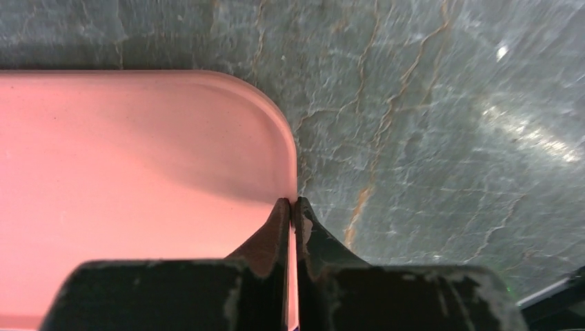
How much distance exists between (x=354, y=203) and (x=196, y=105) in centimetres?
9.5

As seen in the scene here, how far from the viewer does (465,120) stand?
0.13 m

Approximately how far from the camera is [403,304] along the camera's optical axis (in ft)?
0.10

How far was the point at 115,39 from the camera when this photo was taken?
0.365 feet

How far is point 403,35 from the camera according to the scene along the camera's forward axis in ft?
0.35

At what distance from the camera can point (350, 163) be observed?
0.479ft

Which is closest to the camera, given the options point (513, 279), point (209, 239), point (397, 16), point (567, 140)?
point (397, 16)

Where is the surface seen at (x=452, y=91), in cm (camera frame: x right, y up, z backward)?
(6.4, 3.1, -12.1)

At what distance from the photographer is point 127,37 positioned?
111 mm

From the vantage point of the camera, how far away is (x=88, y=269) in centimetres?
3.4

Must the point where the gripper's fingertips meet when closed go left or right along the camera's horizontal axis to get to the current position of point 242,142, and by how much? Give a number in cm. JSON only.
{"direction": "left", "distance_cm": 2.3}

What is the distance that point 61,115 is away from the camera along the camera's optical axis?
0.423 ft

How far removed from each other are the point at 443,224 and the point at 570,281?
121 mm

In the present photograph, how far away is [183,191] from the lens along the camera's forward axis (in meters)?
0.15

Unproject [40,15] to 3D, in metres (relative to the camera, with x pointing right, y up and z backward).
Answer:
(-0.093, 0.054, -0.107)

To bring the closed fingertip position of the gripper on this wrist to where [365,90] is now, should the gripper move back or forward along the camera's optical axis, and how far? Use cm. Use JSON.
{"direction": "back", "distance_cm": 2.8}

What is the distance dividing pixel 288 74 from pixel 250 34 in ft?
0.07

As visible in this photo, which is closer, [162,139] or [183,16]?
[183,16]

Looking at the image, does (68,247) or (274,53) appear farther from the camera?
(68,247)

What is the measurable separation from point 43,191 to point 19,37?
0.258ft

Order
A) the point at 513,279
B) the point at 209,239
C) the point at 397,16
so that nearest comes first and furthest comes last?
1. the point at 397,16
2. the point at 209,239
3. the point at 513,279

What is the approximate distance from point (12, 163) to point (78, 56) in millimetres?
72

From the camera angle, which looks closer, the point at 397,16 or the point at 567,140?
the point at 397,16

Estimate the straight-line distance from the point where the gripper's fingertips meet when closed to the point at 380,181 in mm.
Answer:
46

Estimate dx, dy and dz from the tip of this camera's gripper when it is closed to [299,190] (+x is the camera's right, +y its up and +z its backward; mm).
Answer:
(3, 6, -9)

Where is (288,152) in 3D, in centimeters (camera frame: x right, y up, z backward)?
(-0.4, 0.6, -13.9)

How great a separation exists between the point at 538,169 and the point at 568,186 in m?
0.02
